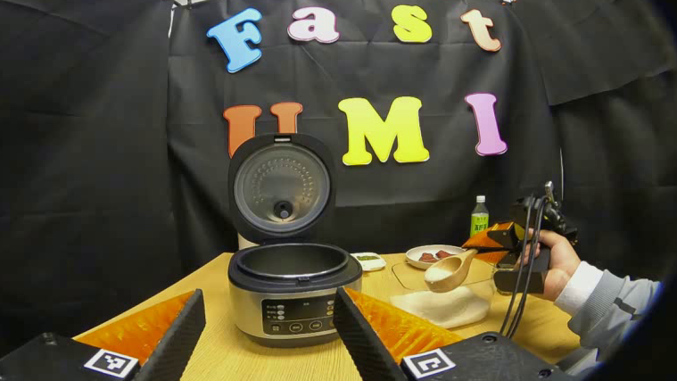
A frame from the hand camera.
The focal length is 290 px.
Prompt: what is distance of the cooker at (291,304) to the camera
Measure in mm. Digits only.
Response: 366

Prompt: i need the depth for pixel (150,279)
Measure in mm. Digits only.
Response: 863

Prompt: Out of pixel (487,169) and pixel (259,292), which one is the farther away?
Response: pixel (487,169)

Prompt: Distance, pixel (227,12) to the cooker at (291,304) (mm)? Digits only.
Response: 1383

